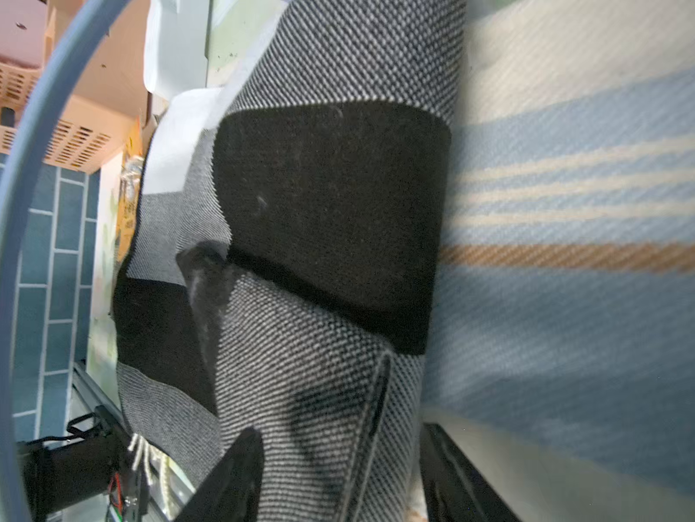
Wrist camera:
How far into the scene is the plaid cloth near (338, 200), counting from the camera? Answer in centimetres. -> 11.3
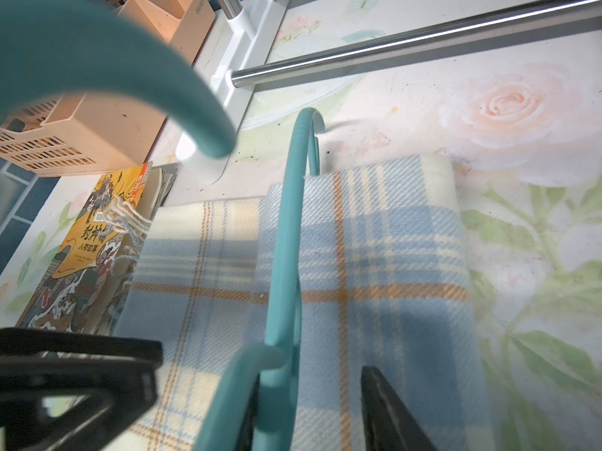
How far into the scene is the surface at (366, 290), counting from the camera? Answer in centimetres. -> 15.0
